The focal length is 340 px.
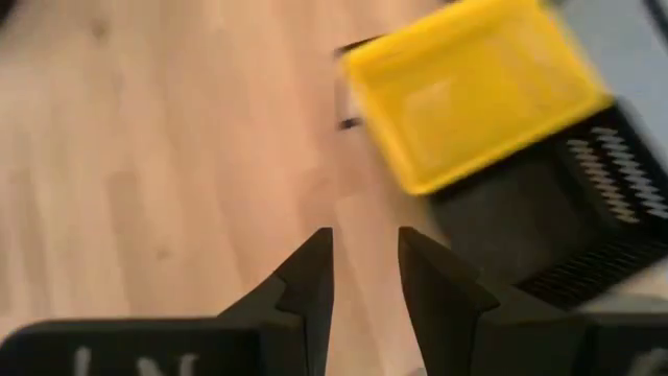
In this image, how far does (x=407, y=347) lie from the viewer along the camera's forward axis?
0.410 m

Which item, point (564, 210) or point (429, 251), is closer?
point (429, 251)

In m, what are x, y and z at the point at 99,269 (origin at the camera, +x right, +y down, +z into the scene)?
(-0.300, 0.106, 0.432)

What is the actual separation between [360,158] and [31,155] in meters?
0.451

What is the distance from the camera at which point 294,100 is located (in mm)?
465

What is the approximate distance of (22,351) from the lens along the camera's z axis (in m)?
0.035

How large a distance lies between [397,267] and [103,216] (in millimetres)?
389

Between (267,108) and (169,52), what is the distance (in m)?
0.167

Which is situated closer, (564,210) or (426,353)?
(426,353)

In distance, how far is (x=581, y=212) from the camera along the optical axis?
0.279 m

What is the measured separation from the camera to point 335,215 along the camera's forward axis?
17.25 inches

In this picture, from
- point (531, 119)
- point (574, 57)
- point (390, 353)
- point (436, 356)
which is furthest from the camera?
point (390, 353)

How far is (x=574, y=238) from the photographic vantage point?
27.6 cm

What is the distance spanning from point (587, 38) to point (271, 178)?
0.485m

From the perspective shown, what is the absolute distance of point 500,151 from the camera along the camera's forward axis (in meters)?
0.229

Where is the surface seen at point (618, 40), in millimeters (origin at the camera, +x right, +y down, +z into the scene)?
(404, -208, 473)

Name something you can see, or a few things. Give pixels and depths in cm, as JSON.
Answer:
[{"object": "yellow basket", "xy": [471, 89], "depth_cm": 29.4}, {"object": "black basket", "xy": [543, 218], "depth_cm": 28.3}]

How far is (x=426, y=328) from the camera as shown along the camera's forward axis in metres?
0.081
